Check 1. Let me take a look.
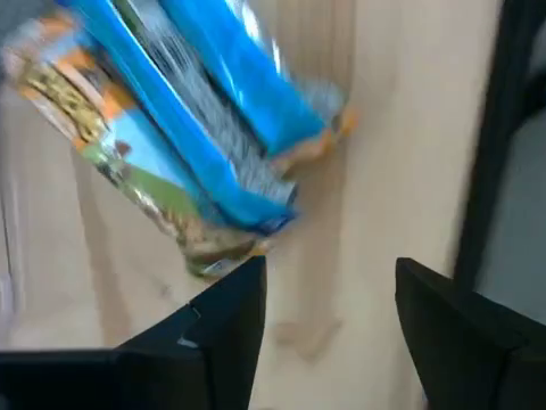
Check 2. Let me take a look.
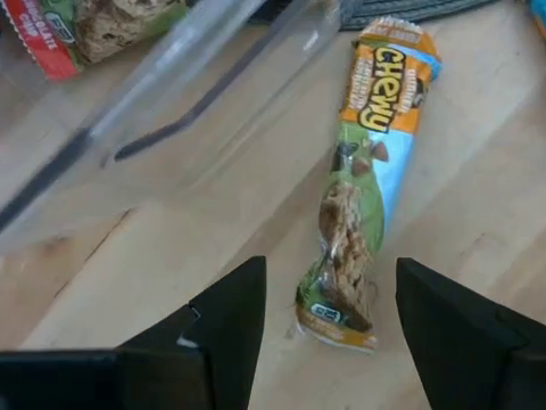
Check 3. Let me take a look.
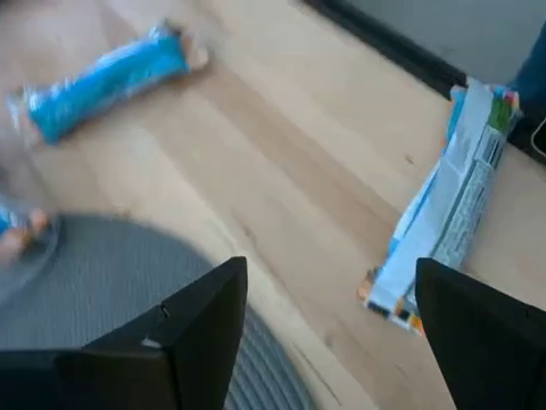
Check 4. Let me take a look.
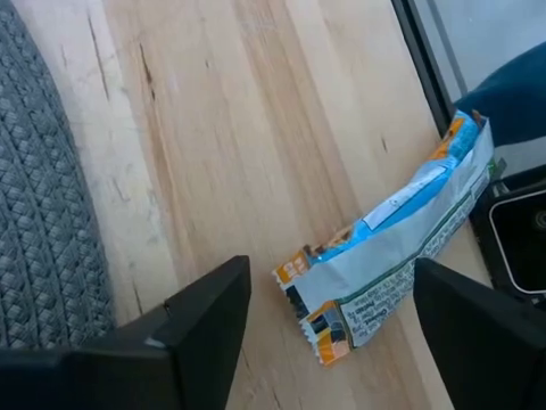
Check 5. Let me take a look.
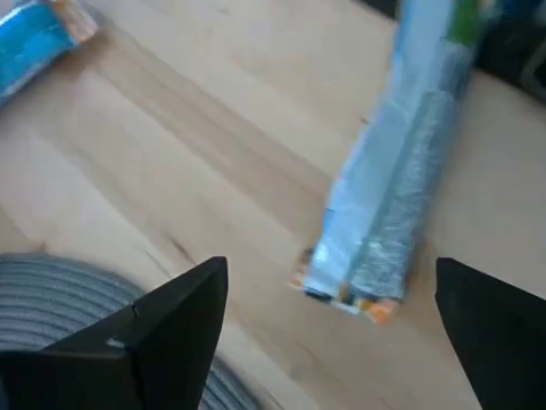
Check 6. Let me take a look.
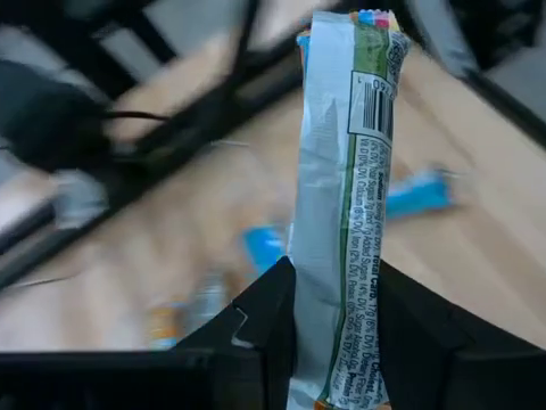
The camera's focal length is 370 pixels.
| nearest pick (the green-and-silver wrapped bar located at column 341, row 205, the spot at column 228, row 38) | The green-and-silver wrapped bar located at column 341, row 205. |
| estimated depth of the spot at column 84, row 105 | 35.0 cm. |
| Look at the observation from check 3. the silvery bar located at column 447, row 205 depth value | 15.6 cm. |
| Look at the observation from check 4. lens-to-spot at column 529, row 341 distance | 5.7 cm. |
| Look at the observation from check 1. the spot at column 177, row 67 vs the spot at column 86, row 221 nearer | The spot at column 177, row 67. |
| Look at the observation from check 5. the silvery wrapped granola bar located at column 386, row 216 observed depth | 11.5 cm. |
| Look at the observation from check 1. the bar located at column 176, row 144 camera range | 14.5 cm. |
